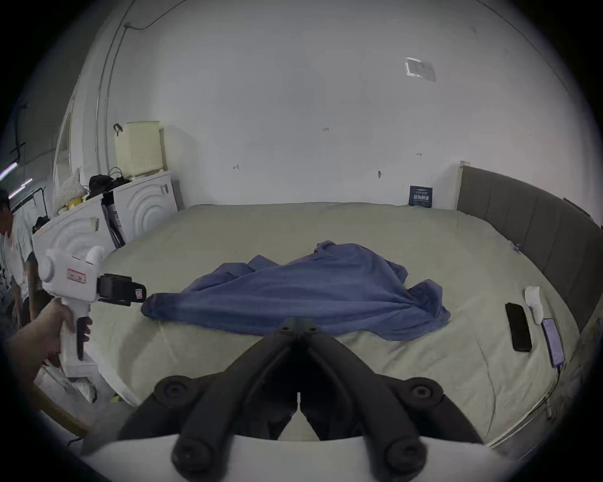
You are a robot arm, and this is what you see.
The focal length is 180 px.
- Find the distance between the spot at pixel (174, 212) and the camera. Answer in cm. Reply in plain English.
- The spot at pixel (174, 212) lies at roughly 123.7 cm from the camera.
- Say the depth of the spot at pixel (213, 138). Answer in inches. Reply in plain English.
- The distance from the camera to the spot at pixel (213, 138) is 42.4 in.
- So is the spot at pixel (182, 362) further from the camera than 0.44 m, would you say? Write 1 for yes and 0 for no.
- 0
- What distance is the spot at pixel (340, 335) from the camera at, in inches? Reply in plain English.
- The distance between the lens and the spot at pixel (340, 335) is 11.0 in.
